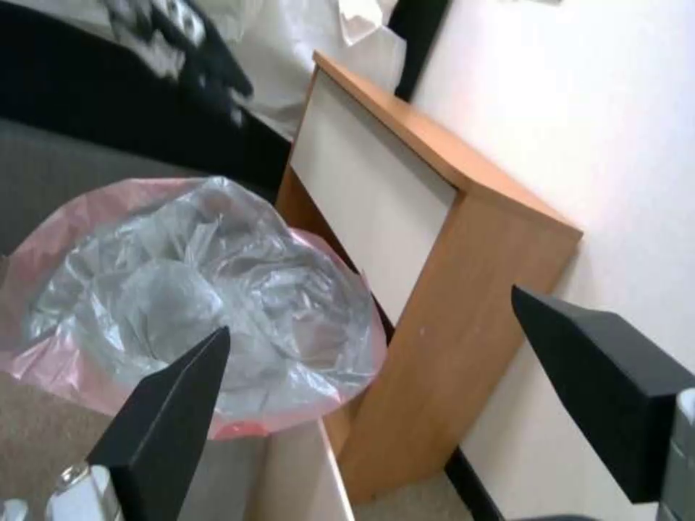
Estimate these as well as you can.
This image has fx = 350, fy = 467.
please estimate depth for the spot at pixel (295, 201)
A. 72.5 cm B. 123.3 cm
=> A. 72.5 cm
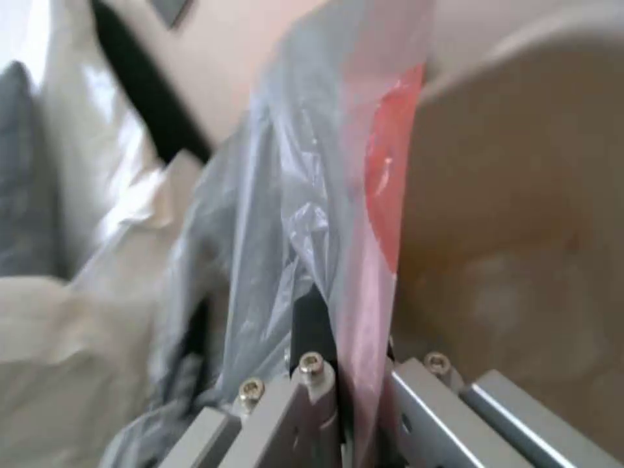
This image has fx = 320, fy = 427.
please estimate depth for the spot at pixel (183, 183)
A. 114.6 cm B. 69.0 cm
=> B. 69.0 cm
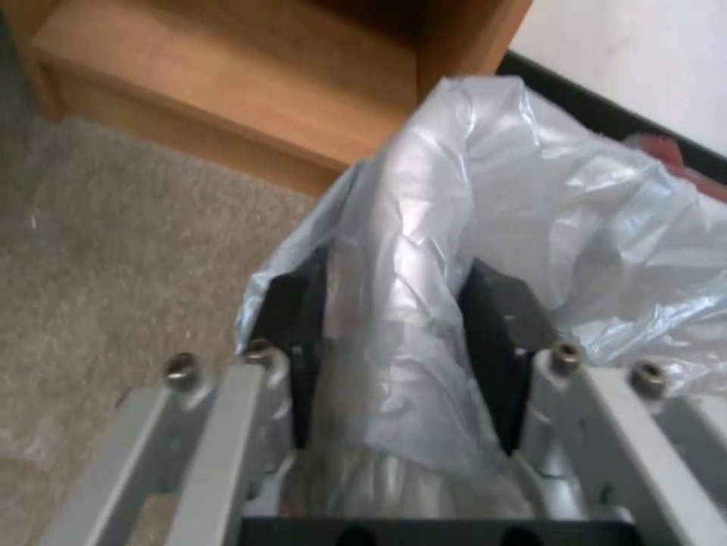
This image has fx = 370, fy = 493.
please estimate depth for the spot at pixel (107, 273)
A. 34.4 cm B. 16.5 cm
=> A. 34.4 cm
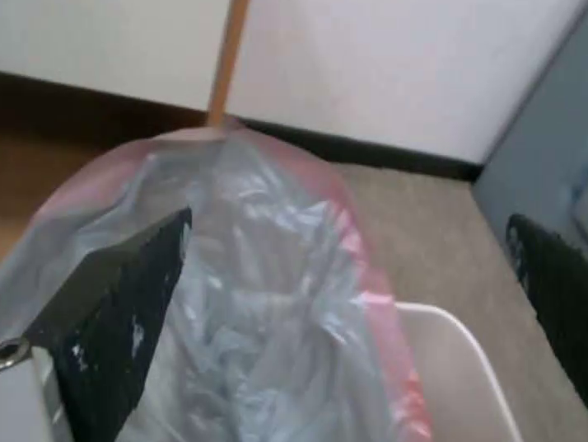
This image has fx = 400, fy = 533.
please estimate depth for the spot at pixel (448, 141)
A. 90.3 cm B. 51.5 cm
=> A. 90.3 cm
